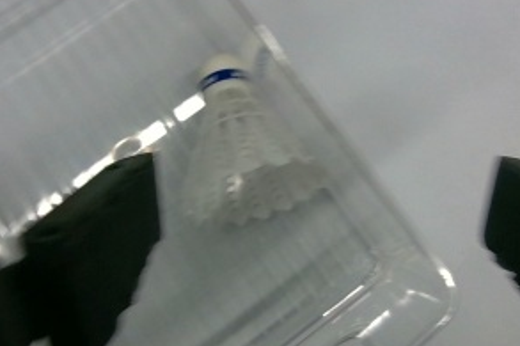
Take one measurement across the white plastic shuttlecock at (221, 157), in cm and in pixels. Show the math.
Physical size: about 5.9 cm
Endpoints: (185, 185), (275, 116)
Size in pixels = sqrt((275 - 185)^2 + (185 - 116)^2) = 113 px
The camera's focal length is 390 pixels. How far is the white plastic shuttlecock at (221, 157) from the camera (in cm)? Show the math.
Distance = focal length * physical size / size in pixels = 390 * 5.9 / 113 = 20.4 cm
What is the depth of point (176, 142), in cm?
20.5
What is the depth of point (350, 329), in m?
0.196
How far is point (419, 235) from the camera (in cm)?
20.2
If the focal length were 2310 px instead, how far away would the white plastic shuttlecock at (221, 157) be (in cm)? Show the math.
Distance = focal length * physical size / size in pixels = 2310 * 5.9 / 113 = 120.6 cm
